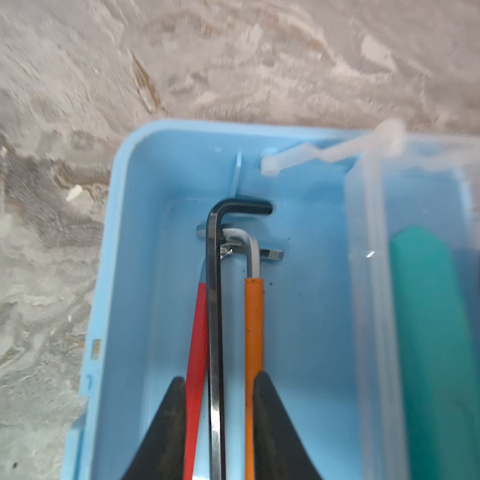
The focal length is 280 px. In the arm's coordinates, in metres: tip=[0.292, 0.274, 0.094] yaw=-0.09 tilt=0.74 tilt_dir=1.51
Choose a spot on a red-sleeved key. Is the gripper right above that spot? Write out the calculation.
Red-sleeved key: at (196, 332)
Where the gripper would land: (214, 359)
Gap right in the image ≈ -0.010 m
Gap up in the image ≈ 0.014 m
Image right, in the arm's axes = (cos(yaw), sin(yaw)) = (cos(-0.09), sin(-0.09)) = (0.996, -0.090)
Image up, in the arm's axes = (-sin(yaw), cos(yaw)) = (0.090, 0.996)
Move = gap right · image right + gap up · image up = -0.010 · (0.996, -0.090) + 0.014 · (0.090, 0.996) = (-0.009, 0.015) m
Target = tip + move = (0.292, 0.274) + (-0.009, 0.015) = (0.283, 0.289) m
Distance to move = √((-0.009)² + 0.015²) = 0.017 m
Lined up (within 0.02 m)? 0.017 < 0.02, so yes
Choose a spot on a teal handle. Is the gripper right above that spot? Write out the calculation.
Teal handle: at (427, 332)
Where the gripper would land: (214, 359)
Gap right in the image ≈ 0.075 m
Gap up in the image ≈ 0.017 m
Image right, in the arm's axes = (cos(yaw), sin(yaw)) = (cos(-0.09), sin(-0.09)) = (0.996, -0.090)
Image up, in the arm's axes = (-sin(yaw), cos(yaw)) = (0.090, 0.996)
Move = gap right · image right + gap up · image up = 0.075 · (0.996, -0.090) + 0.017 · (0.090, 0.996) = (0.076, 0.010) m
Target = tip + move = (0.292, 0.274) + (0.076, 0.010) = (0.368, 0.284) m
Distance to move = √(0.076² + 0.010²) = 0.077 m
Lined up (within 0.02 m)? 0.077 ≥ 0.02, so no
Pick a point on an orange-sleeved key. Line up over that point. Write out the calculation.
Orange-sleeved key: at (254, 324)
Where the gripper would land: (214, 359)
Gap right in the image ≈ 0.023 m
Gap up in the image ≈ 0.018 m
Image right, in the arm's axes = (cos(yaw), sin(yaw)) = (cos(-0.09), sin(-0.09)) = (0.996, -0.090)
Image up, in the arm's axes = (-sin(yaw), cos(yaw)) = (0.090, 0.996)
Move = gap right · image right + gap up · image up = 0.023 · (0.996, -0.090) + 0.018 · (0.090, 0.996) = (0.025, 0.016) m
Target = tip + move = (0.292, 0.274) + (0.025, 0.016) = (0.317, 0.290) m
Distance to move = √(0.025² + 0.016²) = 0.030 m
Lined up to begin with (within 0.02 m)? 0.030 ≥ 0.02, so no
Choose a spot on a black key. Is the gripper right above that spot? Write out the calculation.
Black key: at (213, 289)
Where the gripper would land: (214, 359)
Gap right in the image ≈ 0.000 m
Gap up in the image ≈ 0.037 m
Image right, in the arm's axes = (cos(yaw), sin(yaw)) = (cos(-0.09), sin(-0.09)) = (0.996, -0.090)
Image up, in the arm's axes = (-sin(yaw), cos(yaw)) = (0.090, 0.996)
Move = gap right · image right + gap up · image up = 0.000 · (0.996, -0.090) + 0.037 · (0.090, 0.996) = (0.003, 0.037) m
Target = tip + move = (0.292, 0.274) + (0.003, 0.037) = (0.295, 0.311) m
Distance to move = √(0.003² + 0.037²) = 0.037 m
Lined up (within 0.02 m)? 0.037 ≥ 0.02, so no
